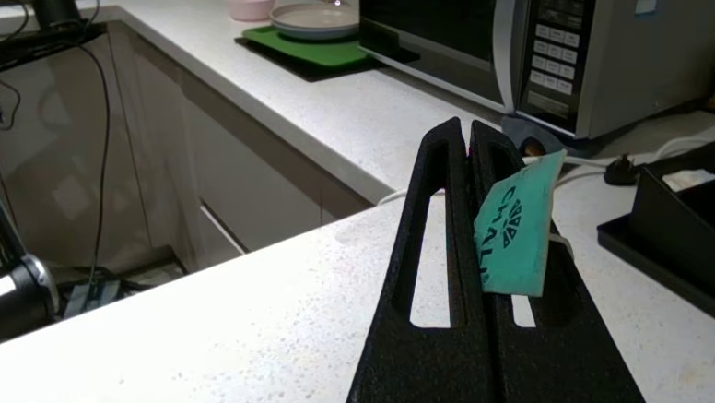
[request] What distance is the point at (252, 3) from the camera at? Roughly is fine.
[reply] 1318 millimeters or so.
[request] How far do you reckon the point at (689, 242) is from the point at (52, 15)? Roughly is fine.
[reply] About 1281 millimeters, straight-line.
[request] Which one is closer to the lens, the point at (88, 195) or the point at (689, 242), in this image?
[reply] I'd say the point at (689, 242).
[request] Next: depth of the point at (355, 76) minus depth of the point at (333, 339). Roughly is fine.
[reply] It's 532 millimeters farther away.
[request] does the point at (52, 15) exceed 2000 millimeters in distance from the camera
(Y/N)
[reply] N
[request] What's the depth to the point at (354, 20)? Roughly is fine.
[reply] 1155 millimeters or so.
